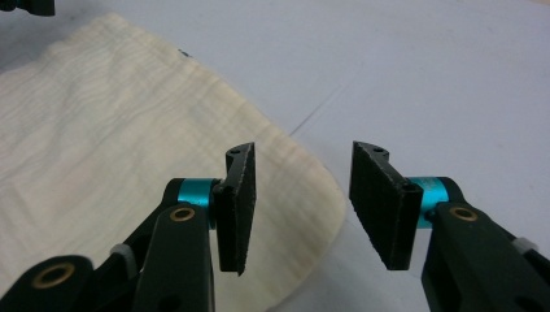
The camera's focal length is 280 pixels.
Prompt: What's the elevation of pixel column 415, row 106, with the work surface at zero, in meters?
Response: 0.000 m

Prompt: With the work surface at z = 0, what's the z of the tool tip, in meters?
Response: 0.035 m

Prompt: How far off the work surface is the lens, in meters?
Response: 0.134 m

